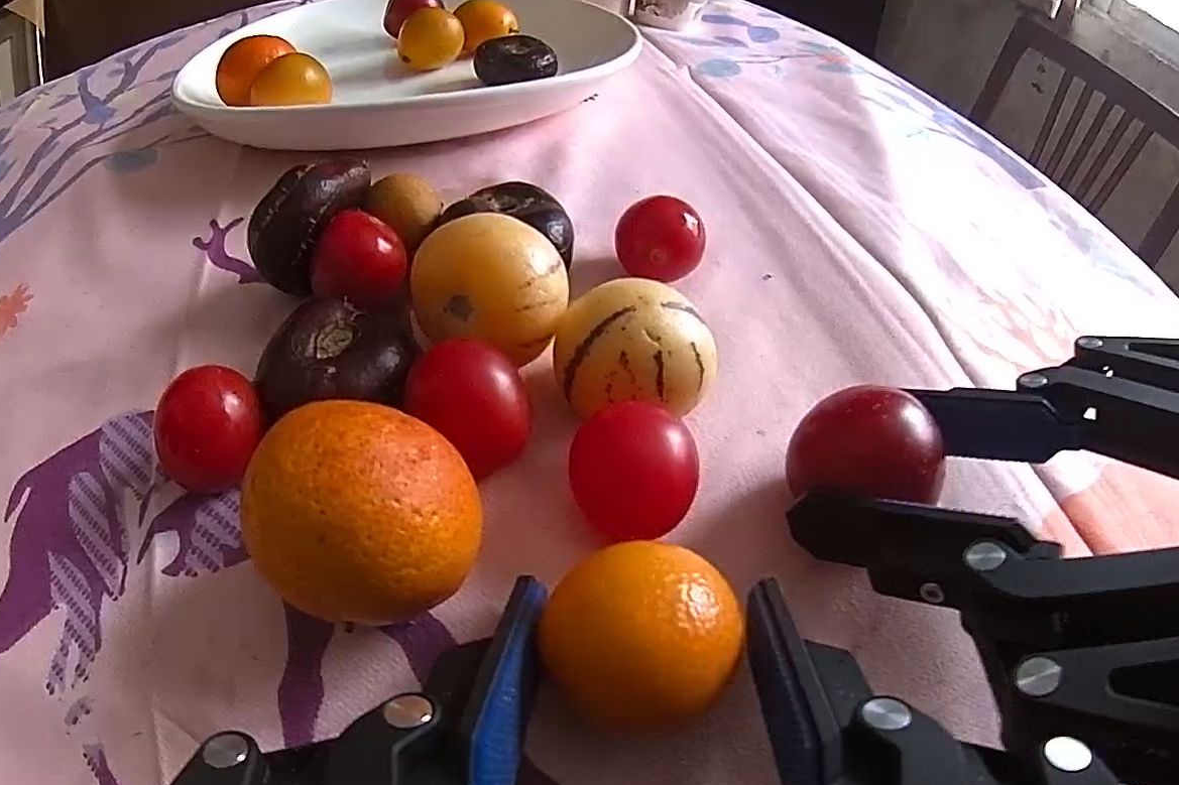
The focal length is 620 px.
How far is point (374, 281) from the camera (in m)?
0.155
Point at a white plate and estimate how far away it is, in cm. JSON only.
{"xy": [382, 102], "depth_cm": 18.6}
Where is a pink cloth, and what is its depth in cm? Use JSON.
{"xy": [932, 283], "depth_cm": 22.9}
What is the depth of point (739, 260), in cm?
21.7
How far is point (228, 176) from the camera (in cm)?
20.6
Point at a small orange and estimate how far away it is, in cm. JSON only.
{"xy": [640, 634], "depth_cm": 9.5}
